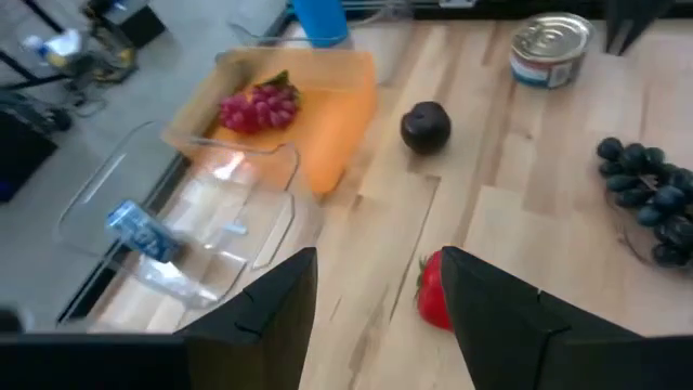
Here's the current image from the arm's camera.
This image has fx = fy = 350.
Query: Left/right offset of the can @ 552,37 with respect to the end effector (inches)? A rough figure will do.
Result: Probably 9 in right.
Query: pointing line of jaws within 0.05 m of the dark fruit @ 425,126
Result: nope
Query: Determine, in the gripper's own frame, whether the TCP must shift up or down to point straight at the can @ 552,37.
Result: In gripper coordinates, the vertical direction toward the can @ 552,37 is up.
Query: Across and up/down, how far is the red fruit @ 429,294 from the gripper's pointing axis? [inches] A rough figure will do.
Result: Move the gripper 2 in right and 4 in down.
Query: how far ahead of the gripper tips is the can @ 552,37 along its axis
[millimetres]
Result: Around 347 mm to go.
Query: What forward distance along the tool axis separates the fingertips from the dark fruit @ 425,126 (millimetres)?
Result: 292 mm forward.
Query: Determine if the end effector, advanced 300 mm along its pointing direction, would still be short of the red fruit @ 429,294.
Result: nope
